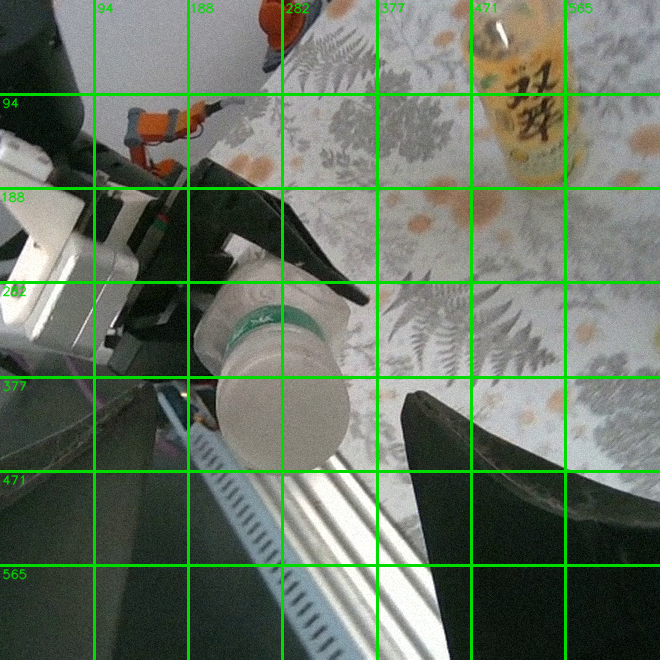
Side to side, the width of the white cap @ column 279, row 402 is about 0.038 m.
